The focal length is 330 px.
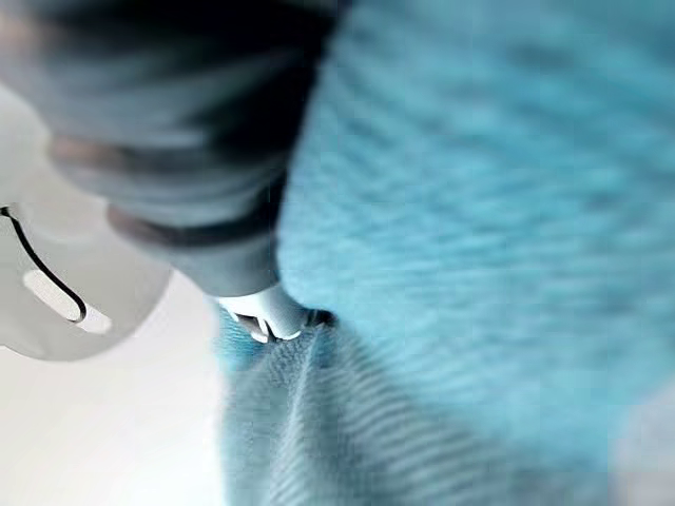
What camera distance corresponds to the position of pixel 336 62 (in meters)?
0.05

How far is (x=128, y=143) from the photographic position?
2.44 inches

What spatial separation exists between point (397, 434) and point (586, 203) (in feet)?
0.17

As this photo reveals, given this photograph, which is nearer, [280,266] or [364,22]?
[364,22]

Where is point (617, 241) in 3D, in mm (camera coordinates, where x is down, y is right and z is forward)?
(-3, 37, 41)

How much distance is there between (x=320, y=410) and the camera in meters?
0.08

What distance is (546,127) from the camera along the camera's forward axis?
0.04m

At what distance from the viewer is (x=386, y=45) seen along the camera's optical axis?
40 millimetres

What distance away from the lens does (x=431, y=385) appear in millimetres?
62

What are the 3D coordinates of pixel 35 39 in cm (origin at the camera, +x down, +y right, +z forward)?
(-3.2, -4.0, 4.6)

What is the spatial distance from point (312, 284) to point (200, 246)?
26 millimetres

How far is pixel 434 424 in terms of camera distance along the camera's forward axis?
0.06 metres

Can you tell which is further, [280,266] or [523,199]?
[280,266]

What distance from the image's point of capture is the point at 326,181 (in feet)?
0.19

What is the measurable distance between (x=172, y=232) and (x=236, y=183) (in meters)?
0.02

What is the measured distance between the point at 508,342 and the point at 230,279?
0.06 metres

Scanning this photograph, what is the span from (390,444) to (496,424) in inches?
0.89

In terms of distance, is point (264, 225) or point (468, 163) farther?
point (264, 225)

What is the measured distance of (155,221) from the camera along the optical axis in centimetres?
7.1

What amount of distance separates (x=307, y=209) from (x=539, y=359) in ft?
0.15

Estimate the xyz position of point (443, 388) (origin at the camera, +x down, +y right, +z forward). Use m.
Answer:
(0.022, 0.022, 0.061)
